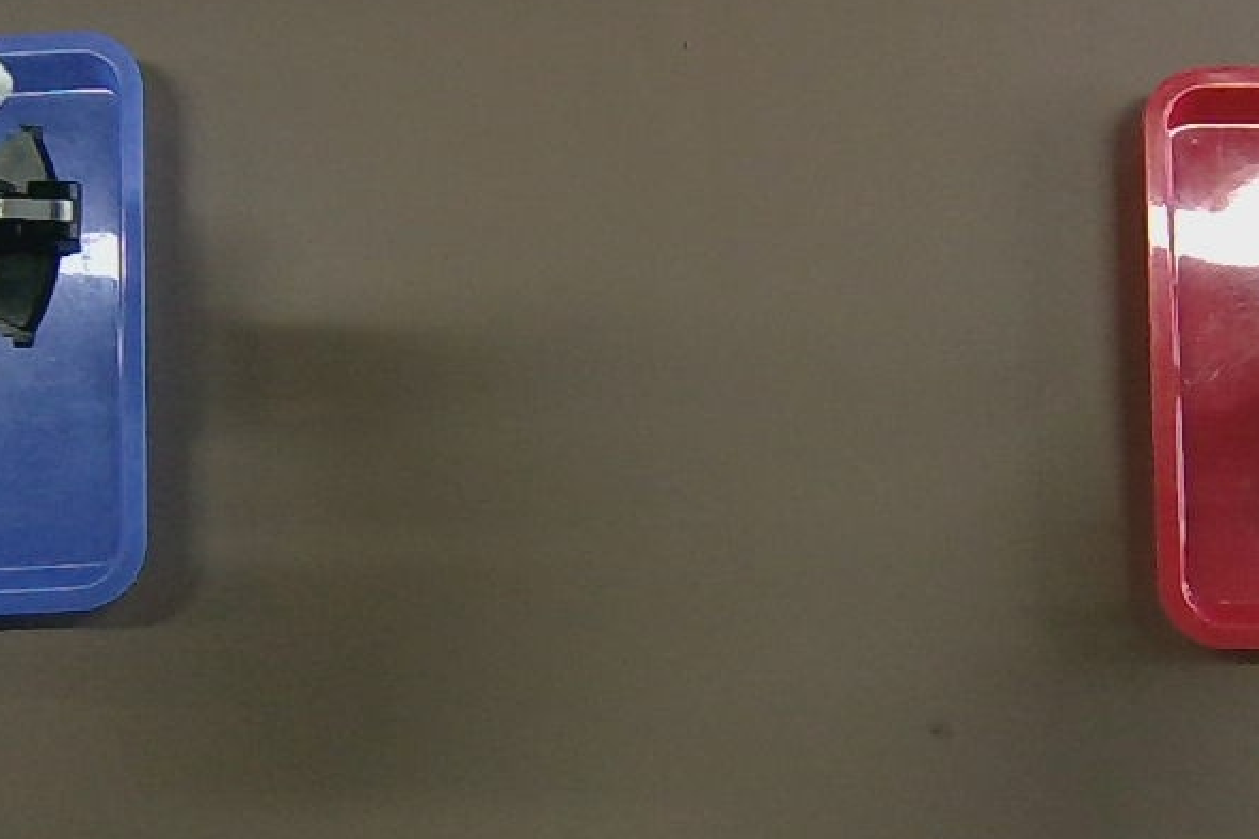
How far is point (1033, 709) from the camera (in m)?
0.839
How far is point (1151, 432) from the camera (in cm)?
83.6
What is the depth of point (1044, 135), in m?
0.878
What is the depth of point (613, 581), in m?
0.842
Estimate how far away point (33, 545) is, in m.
0.842
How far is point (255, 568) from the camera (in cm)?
84.8
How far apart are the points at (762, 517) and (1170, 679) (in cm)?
25.2
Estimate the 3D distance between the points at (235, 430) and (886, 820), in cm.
43.7
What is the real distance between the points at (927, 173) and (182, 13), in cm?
46.0
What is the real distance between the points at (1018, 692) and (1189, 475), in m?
0.159
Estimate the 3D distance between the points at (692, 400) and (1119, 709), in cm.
30.3
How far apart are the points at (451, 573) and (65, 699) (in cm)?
23.2
